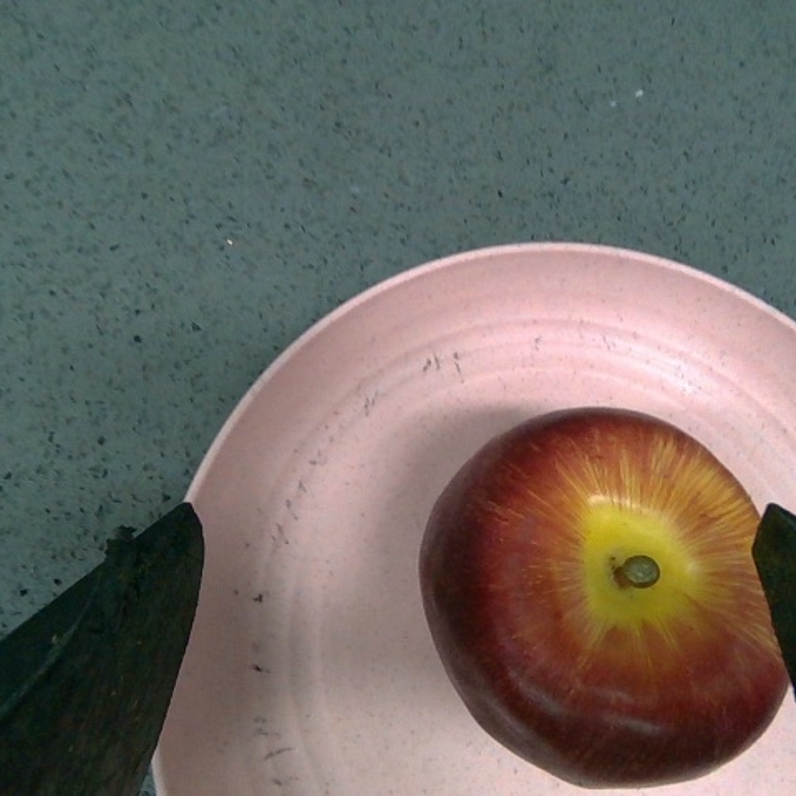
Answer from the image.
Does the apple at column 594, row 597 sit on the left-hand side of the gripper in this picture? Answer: no
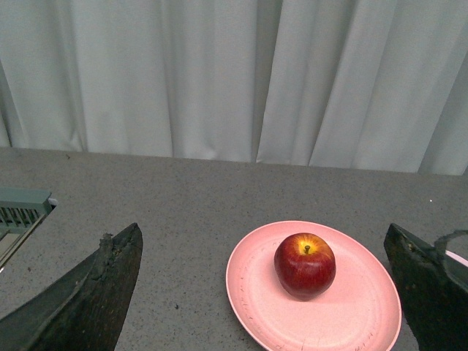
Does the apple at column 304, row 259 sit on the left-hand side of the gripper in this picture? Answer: no
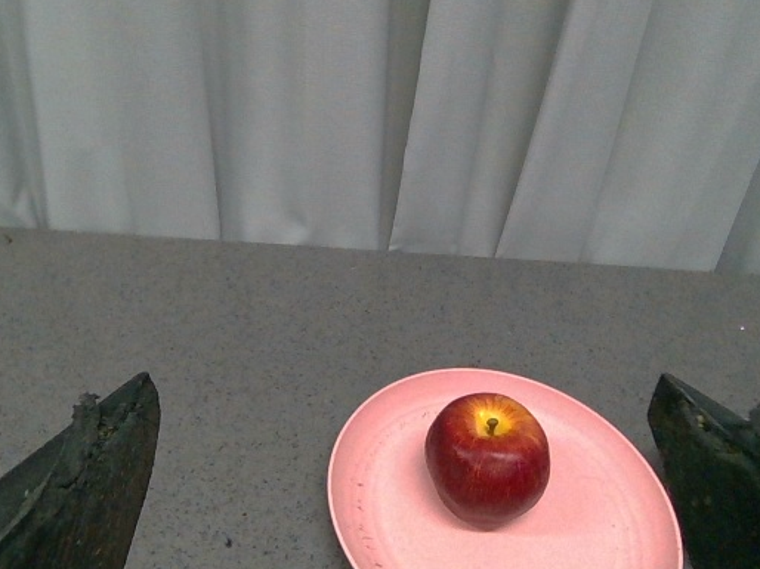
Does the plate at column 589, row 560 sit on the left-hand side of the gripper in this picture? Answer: no
